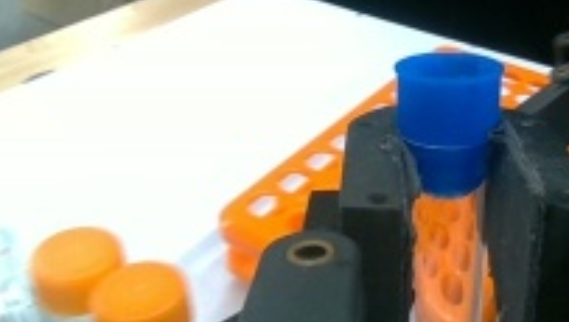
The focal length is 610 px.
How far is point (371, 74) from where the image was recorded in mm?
496

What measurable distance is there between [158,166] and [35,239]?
8.4 cm

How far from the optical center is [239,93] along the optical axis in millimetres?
473

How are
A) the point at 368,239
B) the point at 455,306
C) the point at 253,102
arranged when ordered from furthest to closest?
the point at 253,102 → the point at 455,306 → the point at 368,239

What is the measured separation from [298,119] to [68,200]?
159 mm

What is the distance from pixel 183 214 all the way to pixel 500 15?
0.927 m

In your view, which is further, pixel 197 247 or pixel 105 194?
pixel 105 194

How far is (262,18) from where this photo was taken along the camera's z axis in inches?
23.29

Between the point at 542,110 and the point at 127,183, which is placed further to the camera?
the point at 127,183

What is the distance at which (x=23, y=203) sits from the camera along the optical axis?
14.50 inches

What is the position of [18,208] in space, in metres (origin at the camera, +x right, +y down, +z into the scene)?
(-0.146, 0.026, 0.365)

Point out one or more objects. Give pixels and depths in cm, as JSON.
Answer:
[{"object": "tube", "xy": [441, 236], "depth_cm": 9.4}]

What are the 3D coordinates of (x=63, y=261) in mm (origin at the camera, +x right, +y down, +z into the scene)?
(-50, 23, 150)

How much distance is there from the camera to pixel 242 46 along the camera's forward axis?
21.29 inches

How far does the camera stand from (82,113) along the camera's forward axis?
1.479 ft

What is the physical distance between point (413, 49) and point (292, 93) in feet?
0.435

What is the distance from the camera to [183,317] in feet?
0.463

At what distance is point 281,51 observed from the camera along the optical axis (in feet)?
1.740
